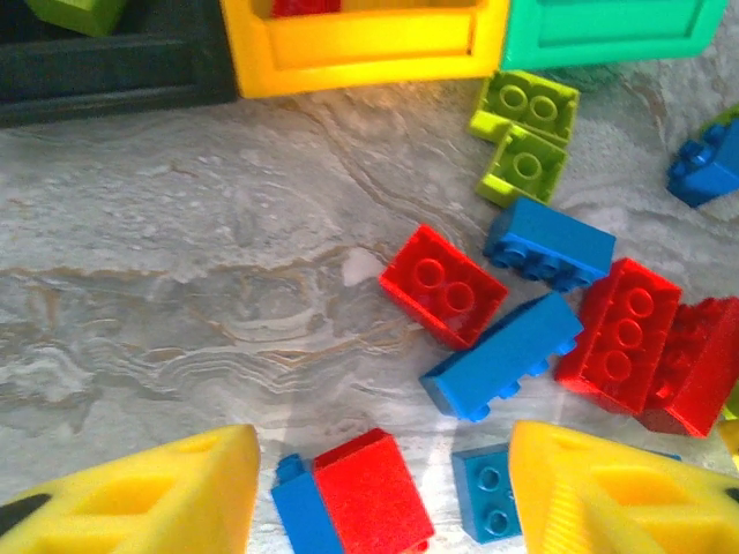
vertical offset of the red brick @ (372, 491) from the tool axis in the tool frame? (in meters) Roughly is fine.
down: 0.07
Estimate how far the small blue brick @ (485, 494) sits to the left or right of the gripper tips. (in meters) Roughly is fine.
right: 0.04
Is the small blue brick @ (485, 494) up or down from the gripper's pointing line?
down
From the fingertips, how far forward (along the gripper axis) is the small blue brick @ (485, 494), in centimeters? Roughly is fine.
6
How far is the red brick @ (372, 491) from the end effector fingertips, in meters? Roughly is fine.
0.08
